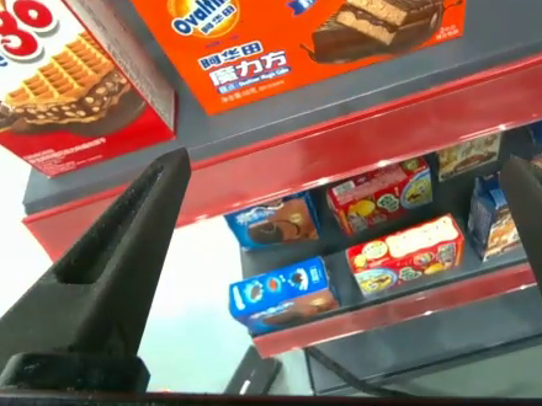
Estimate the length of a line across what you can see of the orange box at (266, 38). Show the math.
True size ≈ 19.3 cm
Edges: (157, 38), (451, 38)
Apparent size = 451 - 157 = 294 px
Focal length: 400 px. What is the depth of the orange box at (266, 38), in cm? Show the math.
Distance from the camera = focal length · true size / apparent size = 400 · 19.3 / 294 = 26.3 cm
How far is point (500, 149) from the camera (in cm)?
64.7
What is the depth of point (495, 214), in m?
0.502
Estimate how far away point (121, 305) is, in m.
0.084
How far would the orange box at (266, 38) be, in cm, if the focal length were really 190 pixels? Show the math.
Distance from the camera = focal length · true size / apparent size = 190 · 19.3 / 294 = 12.5 cm
